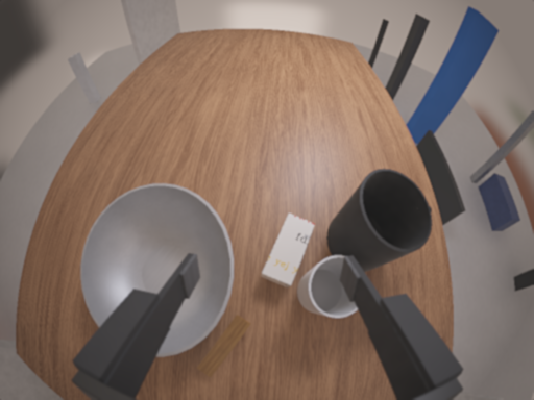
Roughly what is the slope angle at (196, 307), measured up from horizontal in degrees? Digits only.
36
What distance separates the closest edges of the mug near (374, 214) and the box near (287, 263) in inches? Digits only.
0.9
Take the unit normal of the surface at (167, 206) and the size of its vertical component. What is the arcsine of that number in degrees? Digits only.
32
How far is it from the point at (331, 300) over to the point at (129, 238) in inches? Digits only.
10.5
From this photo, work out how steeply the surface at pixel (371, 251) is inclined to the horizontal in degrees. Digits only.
90
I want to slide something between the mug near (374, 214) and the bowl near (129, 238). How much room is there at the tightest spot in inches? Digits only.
4.6
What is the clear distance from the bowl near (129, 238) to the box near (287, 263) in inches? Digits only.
1.4
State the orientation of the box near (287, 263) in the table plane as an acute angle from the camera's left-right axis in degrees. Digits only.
66
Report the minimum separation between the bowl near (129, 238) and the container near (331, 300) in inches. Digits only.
2.7
